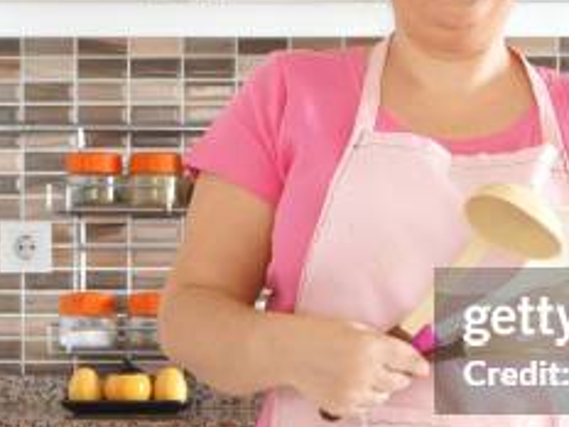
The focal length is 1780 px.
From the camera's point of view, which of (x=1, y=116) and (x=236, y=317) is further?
(x=1, y=116)

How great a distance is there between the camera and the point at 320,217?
4.94ft

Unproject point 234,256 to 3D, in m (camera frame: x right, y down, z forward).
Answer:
(-0.04, 0.04, 1.49)

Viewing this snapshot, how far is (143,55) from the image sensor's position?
9.98 ft

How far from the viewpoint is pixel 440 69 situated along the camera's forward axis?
5.07ft

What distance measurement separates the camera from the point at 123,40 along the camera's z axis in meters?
3.04

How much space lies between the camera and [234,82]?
3036mm

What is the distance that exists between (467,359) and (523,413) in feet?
0.25

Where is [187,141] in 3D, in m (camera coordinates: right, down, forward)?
(-0.17, -0.12, 3.04)

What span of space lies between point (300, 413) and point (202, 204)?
19cm

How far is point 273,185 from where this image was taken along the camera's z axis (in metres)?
1.51

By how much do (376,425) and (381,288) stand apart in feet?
0.43

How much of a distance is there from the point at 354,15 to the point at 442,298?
1351mm

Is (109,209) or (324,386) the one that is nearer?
(324,386)

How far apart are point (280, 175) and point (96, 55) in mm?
1582

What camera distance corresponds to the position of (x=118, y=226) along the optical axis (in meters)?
3.05

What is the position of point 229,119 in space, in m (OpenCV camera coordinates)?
(-0.05, -0.08, 1.51)

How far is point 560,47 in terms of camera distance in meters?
3.01

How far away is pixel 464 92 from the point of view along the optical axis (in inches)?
61.1

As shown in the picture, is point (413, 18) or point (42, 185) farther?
point (42, 185)

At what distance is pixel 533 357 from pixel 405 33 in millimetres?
297
